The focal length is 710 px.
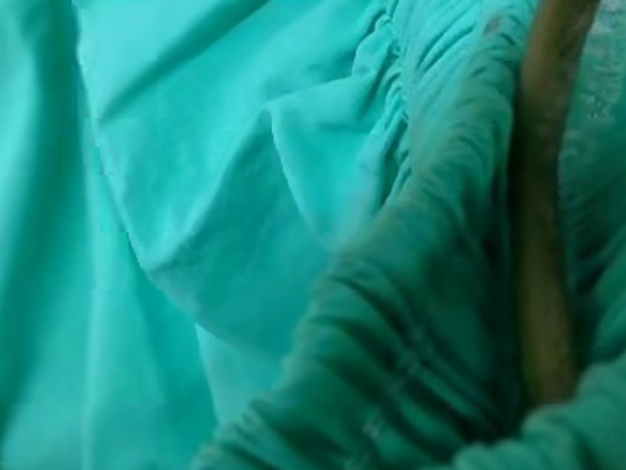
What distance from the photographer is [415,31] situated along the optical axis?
0.391 ft

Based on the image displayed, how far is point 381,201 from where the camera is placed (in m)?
0.116

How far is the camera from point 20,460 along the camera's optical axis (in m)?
0.161

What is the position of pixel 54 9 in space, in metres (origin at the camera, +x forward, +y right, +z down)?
(0.186, -0.065, -0.057)

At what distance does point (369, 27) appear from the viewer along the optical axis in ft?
0.428

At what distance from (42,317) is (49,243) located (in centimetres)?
1.8

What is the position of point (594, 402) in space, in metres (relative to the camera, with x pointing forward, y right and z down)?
(0.065, 0.027, 0.016)

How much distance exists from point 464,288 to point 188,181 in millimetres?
74

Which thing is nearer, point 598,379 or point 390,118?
point 598,379

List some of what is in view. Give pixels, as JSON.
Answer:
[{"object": "olive wire hanger", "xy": [564, 100]}]

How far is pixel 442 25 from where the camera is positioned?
0.114 m

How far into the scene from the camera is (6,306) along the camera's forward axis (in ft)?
0.561

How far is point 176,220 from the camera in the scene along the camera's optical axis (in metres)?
0.139

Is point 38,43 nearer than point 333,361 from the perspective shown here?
No

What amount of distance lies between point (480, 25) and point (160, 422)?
98 mm

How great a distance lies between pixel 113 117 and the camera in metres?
0.150

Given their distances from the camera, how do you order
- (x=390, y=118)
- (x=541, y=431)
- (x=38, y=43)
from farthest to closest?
(x=38, y=43), (x=390, y=118), (x=541, y=431)

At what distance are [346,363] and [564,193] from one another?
39 millimetres
